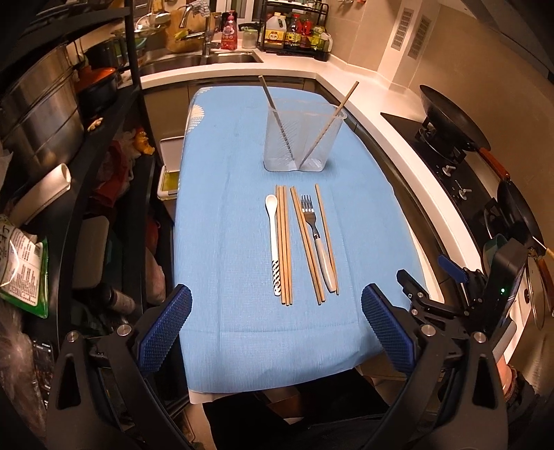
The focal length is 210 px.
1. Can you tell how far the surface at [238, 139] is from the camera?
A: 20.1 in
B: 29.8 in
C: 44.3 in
A: 20.1 in
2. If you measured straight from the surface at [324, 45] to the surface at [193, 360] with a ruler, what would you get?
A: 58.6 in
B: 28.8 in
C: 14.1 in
A: 58.6 in
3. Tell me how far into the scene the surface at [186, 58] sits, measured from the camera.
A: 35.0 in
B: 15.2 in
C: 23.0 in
A: 35.0 in
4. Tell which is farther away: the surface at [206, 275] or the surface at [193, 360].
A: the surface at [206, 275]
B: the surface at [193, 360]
A: the surface at [206, 275]
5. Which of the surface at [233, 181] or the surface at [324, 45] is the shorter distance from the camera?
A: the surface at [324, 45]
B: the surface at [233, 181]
B: the surface at [233, 181]
